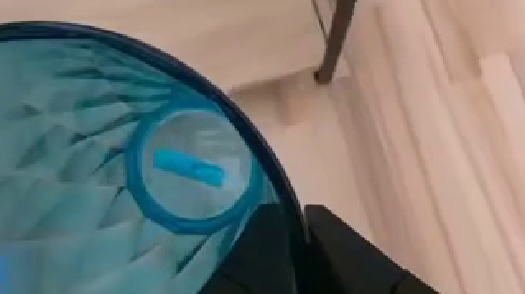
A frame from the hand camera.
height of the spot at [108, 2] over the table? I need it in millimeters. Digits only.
42
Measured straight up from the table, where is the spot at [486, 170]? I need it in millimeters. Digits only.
0
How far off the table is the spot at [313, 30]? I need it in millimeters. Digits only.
43
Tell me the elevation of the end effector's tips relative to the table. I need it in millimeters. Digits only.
285
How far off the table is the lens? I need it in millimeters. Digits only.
396
